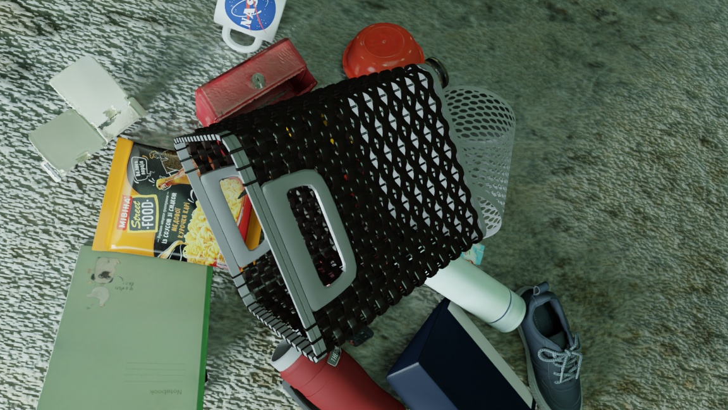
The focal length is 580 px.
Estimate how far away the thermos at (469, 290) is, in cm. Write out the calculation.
Opposite edges: (439, 269), (520, 324)
Physical span across the view ≈ 14.9 cm
Apparent span = sqrt((520 - 439)^2 + (324 - 269)^2) = 98 px
Depth = focal length * physical span / apparent span = 580 * 14.9 / 98 = 88.2 cm
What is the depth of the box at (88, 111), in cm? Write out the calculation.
Opposite edges: (43, 168), (134, 98)
Physical span across the view ≈ 14.2 cm
Apparent span = sqrt((134 - 43)^2 + (168 - 98)^2) = 115 px
Depth = focal length * physical span / apparent span = 580 * 14.2 / 115 = 71.6 cm
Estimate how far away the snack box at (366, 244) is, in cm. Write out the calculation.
Opposite edges: (313, 258), (394, 258)
Physical span across the view ≈ 12.1 cm
Apparent span = 394 - 313 = 81 px
Depth = focal length * physical span / apparent span = 580 * 12.1 / 81 = 86.6 cm
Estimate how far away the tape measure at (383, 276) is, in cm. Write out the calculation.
Opposite edges: (361, 274), (401, 274)
Physical span across the view ≈ 6.1 cm
Apparent span = 401 - 361 = 40 px
Depth = focal length * physical span / apparent span = 580 * 6.1 / 40 = 88.5 cm
